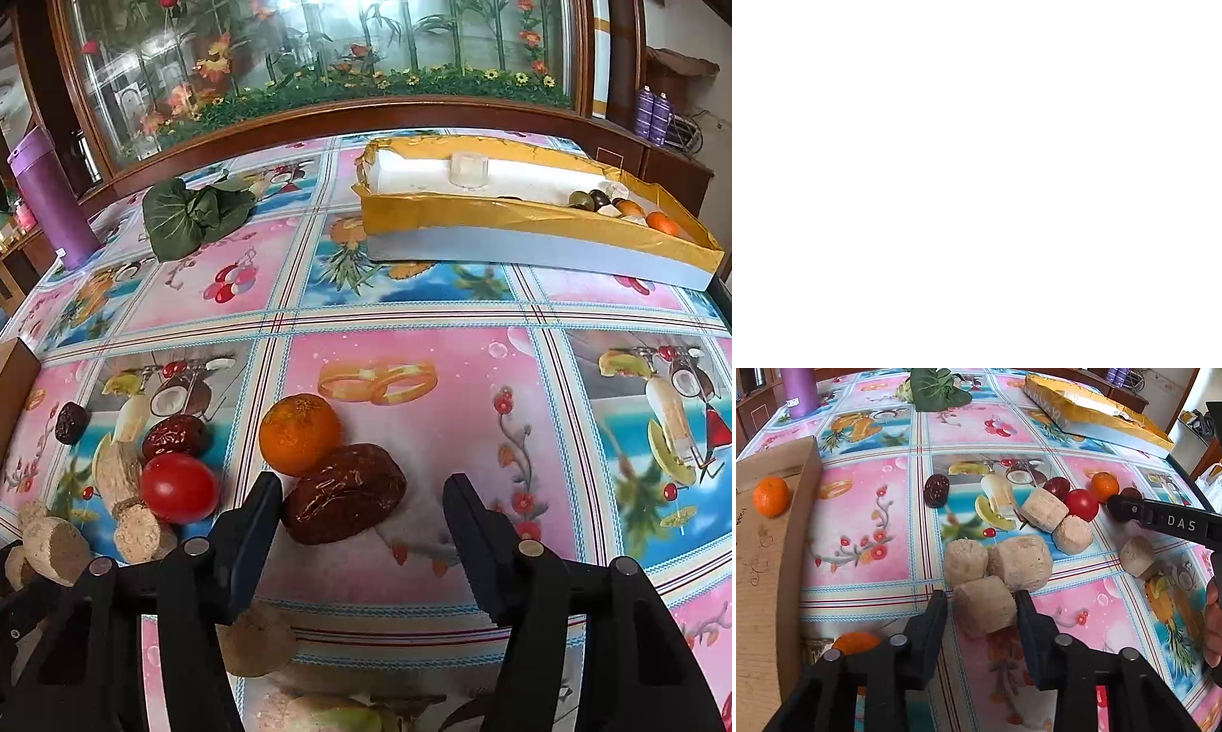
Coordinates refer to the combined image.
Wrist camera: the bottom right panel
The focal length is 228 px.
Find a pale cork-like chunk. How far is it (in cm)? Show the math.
Position in the image: (984, 607)
Endpoints: (975, 580), (994, 632)
Apparent span = √((994 − 975)² + (632 − 580)²) = 55 px
True span ≈ 2.7 cm
Depth = focal length × true span / apparent span = 228 × 2.7 / 55 = 11.2 cm
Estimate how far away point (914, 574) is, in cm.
13.6
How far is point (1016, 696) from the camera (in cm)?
10.0
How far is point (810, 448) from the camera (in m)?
0.144
